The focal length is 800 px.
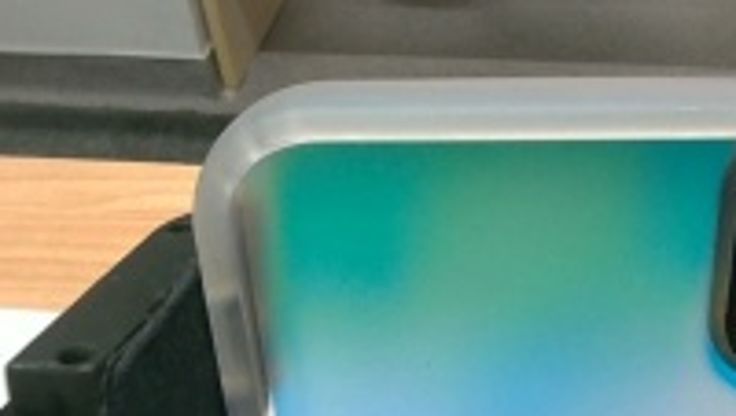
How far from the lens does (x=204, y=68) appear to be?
4.849 feet

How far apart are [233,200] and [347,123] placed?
0.047ft

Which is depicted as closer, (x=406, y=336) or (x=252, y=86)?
(x=406, y=336)

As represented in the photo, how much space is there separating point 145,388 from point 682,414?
57mm

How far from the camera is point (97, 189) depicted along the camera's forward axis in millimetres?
337

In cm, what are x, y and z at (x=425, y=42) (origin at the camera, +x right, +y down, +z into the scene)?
(11.7, -32.8, 158.0)

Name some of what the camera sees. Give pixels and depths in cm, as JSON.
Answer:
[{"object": "translucent phone case", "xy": [553, 377], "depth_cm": 8.8}]

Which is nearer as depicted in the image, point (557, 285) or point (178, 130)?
point (557, 285)

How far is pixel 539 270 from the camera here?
0.274 ft

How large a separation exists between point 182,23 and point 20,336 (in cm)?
124.0

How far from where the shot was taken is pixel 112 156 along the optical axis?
141.6 cm

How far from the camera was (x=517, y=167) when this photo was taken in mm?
79

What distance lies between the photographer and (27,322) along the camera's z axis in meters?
0.259

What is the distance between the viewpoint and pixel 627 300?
8.3 cm

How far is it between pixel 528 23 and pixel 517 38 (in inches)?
2.45

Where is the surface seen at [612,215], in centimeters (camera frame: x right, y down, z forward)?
(2.5, 0.1, 7.9)

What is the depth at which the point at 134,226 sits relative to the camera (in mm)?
318

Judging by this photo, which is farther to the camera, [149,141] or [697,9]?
[697,9]
